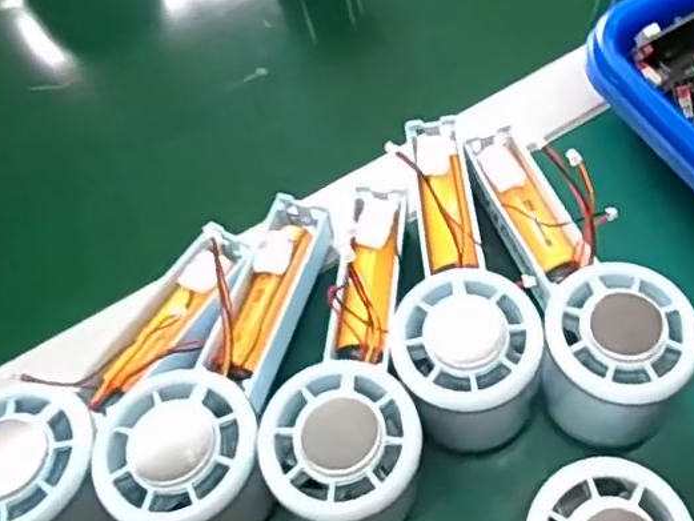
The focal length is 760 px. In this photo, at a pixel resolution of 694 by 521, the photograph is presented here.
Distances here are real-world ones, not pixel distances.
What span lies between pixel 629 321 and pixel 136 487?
188 millimetres

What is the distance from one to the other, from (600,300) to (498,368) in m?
0.048

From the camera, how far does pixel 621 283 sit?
0.960 ft

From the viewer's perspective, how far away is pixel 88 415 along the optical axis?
0.302m

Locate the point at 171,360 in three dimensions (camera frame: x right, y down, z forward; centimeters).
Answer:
(-7.1, 4.0, 32.7)

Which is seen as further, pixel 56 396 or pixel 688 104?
pixel 688 104

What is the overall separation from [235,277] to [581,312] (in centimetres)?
15.0

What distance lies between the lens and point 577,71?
1.268 ft

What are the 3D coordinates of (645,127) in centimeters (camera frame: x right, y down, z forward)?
(14.2, -6.3, 34.8)

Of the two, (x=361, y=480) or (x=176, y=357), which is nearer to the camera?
(x=361, y=480)

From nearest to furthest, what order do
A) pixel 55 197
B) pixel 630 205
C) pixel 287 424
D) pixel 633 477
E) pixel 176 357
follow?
pixel 633 477 → pixel 287 424 → pixel 176 357 → pixel 630 205 → pixel 55 197

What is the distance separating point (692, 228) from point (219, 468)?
23.4cm

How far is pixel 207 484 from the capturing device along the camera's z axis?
28.3cm

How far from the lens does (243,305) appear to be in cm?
34.1

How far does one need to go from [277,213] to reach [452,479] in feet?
0.463

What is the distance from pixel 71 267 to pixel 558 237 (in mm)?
1512

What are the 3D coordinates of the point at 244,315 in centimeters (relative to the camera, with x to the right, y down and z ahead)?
(-4.3, 2.3, 33.9)

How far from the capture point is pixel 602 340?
28.0 centimetres

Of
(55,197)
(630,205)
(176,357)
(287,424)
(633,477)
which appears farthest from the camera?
(55,197)

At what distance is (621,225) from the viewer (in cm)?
35.9

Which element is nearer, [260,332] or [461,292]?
[461,292]

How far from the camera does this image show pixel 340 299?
1.075ft

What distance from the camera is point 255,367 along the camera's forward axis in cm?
32.2
